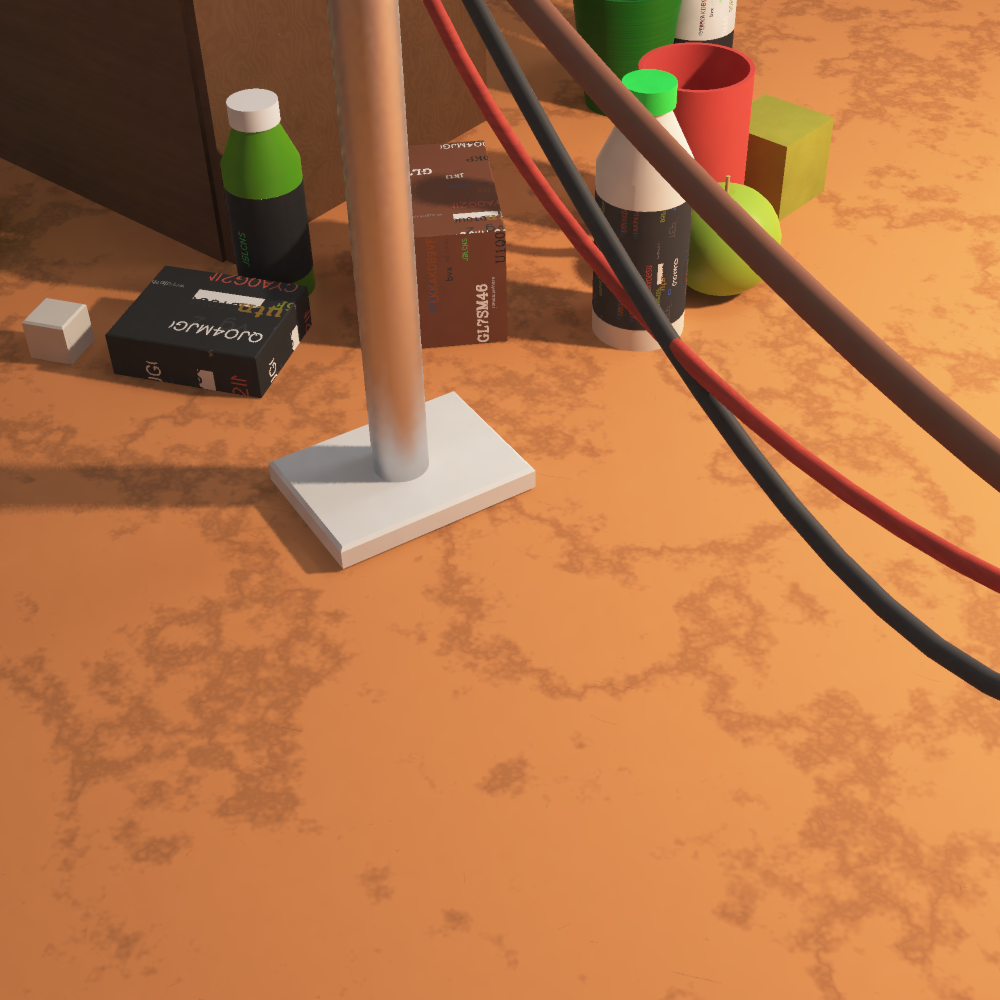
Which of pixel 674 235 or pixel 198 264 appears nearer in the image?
pixel 674 235

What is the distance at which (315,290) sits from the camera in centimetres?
92.6

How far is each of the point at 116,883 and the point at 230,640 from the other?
13.8cm

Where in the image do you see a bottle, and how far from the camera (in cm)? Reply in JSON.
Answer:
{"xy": [643, 220], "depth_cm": 81.1}

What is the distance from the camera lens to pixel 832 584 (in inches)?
28.18

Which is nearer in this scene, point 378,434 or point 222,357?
point 378,434

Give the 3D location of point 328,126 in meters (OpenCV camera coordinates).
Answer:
(-0.114, -0.248, 0.968)

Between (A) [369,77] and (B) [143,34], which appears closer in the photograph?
(A) [369,77]

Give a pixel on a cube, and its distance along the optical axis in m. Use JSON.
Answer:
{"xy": [787, 153], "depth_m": 0.947}

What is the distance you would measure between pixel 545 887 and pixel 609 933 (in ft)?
0.107

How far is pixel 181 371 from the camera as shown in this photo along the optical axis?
84.4 centimetres

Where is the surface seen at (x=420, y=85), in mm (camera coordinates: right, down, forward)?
(-56, -291, 1024)

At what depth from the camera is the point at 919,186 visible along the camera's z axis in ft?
3.320

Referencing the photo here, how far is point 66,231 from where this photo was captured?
3.242ft

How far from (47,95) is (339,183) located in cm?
20.4

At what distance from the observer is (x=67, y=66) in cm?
95.0

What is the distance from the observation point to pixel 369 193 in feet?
2.127

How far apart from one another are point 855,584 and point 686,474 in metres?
0.332

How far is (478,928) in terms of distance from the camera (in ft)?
1.882
